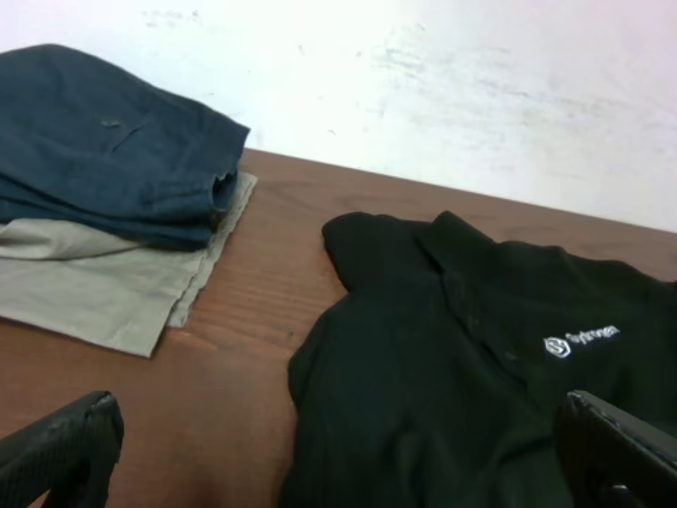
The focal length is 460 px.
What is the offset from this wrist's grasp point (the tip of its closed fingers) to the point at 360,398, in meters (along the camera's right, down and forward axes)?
(0.014, 0.059, 0.199)

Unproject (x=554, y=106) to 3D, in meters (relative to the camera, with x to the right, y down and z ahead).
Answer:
(0.269, -0.183, 0.563)

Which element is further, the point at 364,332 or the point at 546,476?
the point at 364,332

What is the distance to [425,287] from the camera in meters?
0.400

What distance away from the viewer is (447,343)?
35.3cm

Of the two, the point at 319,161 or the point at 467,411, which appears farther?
the point at 319,161

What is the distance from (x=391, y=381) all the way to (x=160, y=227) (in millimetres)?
199

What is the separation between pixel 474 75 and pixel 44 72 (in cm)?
44.7

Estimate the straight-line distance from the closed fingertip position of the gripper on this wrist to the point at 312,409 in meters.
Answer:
0.194

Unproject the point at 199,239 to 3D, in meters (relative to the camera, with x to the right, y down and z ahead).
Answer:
(-0.106, -0.011, 0.351)

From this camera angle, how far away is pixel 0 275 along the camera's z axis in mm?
284

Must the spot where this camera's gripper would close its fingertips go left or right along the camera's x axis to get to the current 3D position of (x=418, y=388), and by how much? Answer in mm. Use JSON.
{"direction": "right", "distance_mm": 55}

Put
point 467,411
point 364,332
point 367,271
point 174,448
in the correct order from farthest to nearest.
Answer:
point 367,271 > point 364,332 > point 467,411 > point 174,448

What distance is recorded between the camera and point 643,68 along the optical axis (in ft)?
1.774

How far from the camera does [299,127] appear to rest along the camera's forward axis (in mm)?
572

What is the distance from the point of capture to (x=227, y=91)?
1.794 ft

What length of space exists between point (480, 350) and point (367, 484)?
0.151m

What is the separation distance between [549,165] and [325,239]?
13.89 inches

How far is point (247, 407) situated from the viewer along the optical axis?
0.907 feet

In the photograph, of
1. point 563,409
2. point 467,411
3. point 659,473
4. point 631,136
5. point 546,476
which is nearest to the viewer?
point 659,473

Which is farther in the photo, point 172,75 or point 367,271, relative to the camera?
point 172,75

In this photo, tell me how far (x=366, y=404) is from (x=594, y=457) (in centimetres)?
21.9

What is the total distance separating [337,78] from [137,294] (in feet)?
1.169

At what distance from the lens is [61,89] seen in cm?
39.7

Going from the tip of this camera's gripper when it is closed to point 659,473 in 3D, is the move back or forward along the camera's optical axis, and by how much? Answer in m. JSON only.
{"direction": "back", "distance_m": 0.029}

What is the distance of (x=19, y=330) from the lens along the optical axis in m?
0.286

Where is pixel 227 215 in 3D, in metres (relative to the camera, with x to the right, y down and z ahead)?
(-0.105, -0.037, 0.437)
